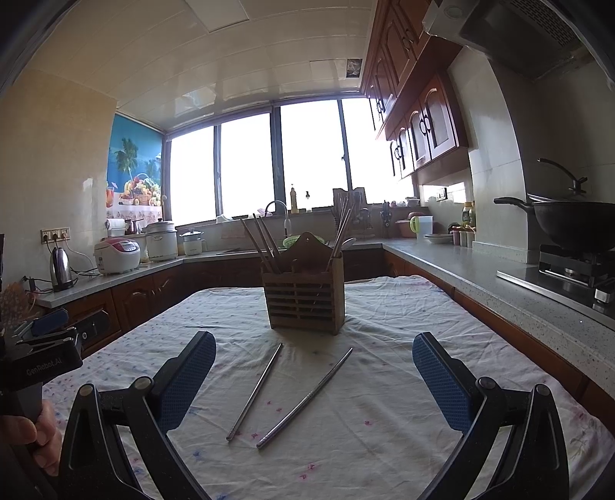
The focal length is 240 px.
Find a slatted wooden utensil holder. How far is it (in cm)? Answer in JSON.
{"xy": [304, 297], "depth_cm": 40.8}
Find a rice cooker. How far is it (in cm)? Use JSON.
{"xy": [161, 238], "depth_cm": 144.6}
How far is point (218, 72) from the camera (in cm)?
127.7
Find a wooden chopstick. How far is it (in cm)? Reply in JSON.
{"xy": [265, 261], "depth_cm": 43.6}
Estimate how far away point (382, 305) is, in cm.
50.6
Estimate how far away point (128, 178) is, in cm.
154.3
